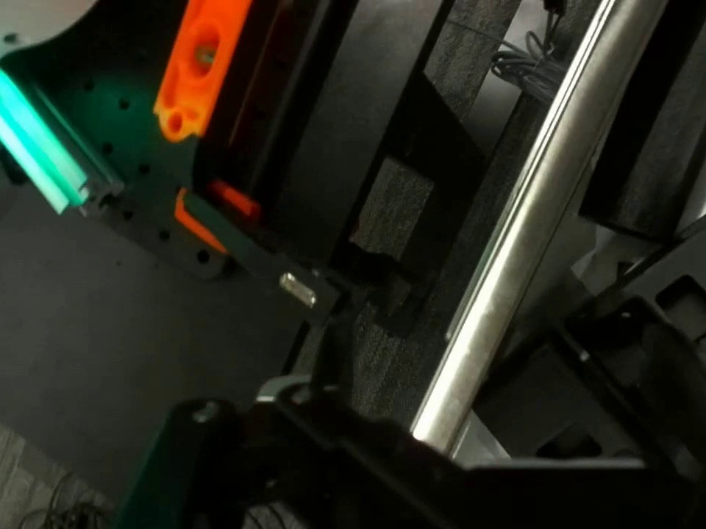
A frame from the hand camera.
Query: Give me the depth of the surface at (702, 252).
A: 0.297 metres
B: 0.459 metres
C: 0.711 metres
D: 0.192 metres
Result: D: 0.192 metres
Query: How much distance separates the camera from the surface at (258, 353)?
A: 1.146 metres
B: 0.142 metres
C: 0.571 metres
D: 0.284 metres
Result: D: 0.284 metres
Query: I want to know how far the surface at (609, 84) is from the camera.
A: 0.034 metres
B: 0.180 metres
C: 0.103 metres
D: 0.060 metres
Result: B: 0.180 metres
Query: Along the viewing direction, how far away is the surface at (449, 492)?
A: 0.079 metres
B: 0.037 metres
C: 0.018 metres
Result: A: 0.079 metres
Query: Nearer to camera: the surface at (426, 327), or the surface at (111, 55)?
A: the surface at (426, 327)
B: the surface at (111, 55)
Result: B: the surface at (111, 55)
